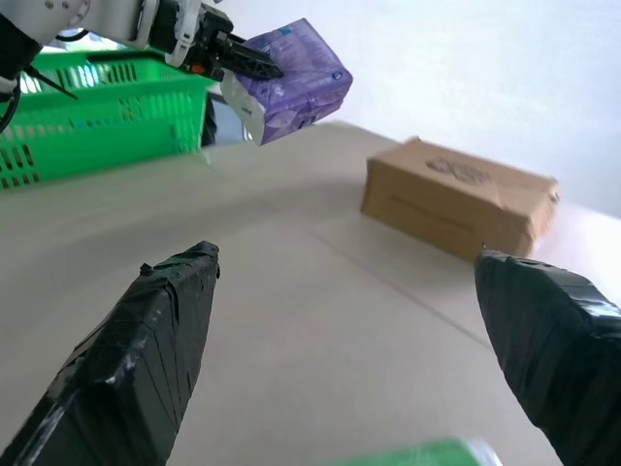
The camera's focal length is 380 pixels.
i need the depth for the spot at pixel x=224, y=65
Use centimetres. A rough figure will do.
37
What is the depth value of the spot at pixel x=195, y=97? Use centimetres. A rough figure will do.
62
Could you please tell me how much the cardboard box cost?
I'm sorry, but the photo can't tell me what the box cost.
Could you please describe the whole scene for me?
Two black-wrapped gripper fingers frame a pale tabletop, with a brown cardboard box toward the right and part of a green object at the bottom edge. At the upper left, another robot arm holds a purple package near a green plastic basket. The background on the right is a plain, light-coloured wall.
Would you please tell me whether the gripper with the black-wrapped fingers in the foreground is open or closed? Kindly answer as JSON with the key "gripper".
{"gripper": "open"}
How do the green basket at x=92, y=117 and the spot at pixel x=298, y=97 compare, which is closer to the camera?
spot at pixel x=298, y=97
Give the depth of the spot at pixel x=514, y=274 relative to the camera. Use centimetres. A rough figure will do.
8
